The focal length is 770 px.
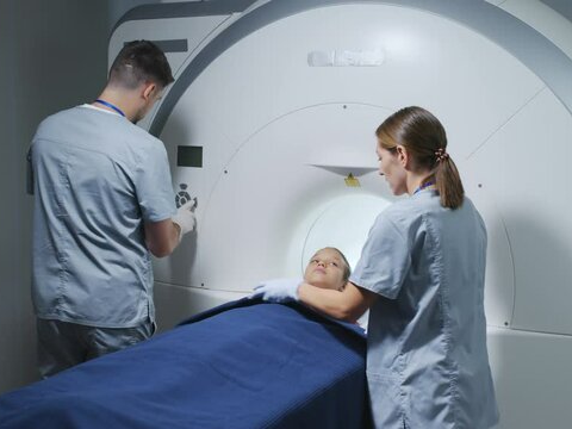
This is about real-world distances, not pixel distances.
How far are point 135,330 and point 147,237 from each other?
215mm

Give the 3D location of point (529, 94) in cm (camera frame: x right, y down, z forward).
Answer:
(53, -26, 167)

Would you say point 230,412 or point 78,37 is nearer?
point 230,412

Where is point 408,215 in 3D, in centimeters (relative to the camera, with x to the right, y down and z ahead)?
(22, 0, 137)

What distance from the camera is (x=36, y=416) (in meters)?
1.08

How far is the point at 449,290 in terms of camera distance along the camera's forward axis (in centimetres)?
138

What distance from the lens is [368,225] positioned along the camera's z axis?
2182 millimetres

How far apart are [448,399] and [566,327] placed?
0.45m

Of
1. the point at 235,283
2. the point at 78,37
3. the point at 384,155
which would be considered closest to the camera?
the point at 384,155

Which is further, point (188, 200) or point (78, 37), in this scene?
point (78, 37)

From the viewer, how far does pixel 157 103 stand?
2.21 m

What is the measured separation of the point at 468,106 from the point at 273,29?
56 centimetres

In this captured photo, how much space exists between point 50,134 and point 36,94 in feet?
2.65

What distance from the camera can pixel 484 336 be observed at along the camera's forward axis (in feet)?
4.83

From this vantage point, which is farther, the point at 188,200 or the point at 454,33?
the point at 188,200

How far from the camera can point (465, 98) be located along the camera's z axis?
1726mm

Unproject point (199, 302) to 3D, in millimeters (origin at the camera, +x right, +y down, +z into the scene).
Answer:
(-237, 240, 2120)

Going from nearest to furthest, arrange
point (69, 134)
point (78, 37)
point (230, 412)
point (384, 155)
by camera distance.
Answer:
point (230, 412) → point (384, 155) → point (69, 134) → point (78, 37)

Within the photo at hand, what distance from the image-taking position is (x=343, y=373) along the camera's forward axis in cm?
149

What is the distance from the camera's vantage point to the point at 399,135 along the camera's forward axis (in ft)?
4.64

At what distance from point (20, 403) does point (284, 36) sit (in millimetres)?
1155

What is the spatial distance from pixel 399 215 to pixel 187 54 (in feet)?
3.29

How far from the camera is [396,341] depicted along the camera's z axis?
1.41 metres
